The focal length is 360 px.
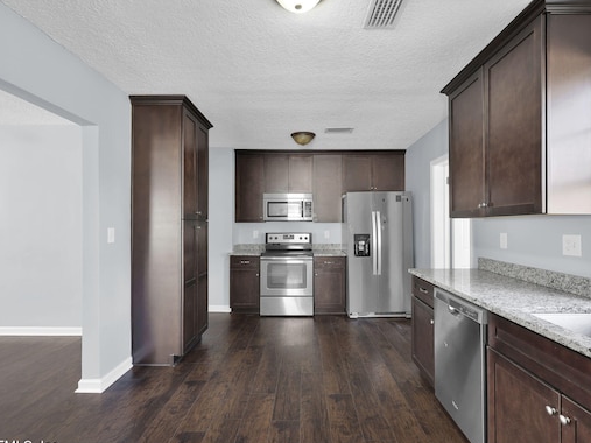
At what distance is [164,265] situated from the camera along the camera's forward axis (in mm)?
3350

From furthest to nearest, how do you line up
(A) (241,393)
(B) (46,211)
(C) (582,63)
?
(B) (46,211) > (A) (241,393) > (C) (582,63)

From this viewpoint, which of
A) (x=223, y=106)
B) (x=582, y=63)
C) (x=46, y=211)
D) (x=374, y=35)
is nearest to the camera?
(x=582, y=63)

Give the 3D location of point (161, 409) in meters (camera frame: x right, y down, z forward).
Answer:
(-0.95, 1.34, 2.57)

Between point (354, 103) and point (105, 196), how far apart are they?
2360mm

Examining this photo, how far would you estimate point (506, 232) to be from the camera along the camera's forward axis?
268 centimetres

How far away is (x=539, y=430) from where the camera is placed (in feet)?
4.71

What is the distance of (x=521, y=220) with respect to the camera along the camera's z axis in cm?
249

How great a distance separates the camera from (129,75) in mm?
2848

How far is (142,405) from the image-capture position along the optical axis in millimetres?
2643

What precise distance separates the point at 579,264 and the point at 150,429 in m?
2.76

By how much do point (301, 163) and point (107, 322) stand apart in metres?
3.49

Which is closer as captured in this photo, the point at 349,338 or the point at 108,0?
the point at 108,0

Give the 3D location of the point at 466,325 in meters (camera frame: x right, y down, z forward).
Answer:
(0.98, 0.60, 2.03)

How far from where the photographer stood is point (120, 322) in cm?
318

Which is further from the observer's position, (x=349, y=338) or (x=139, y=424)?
(x=349, y=338)

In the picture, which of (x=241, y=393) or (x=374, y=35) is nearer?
(x=374, y=35)

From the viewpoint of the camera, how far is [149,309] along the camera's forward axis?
3353 millimetres

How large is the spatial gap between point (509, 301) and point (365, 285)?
3.17 metres

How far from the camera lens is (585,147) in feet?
5.92

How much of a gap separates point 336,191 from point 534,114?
373cm

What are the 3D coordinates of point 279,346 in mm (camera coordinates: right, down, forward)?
(-171, 1340, 3836)

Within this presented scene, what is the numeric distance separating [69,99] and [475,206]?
116 inches
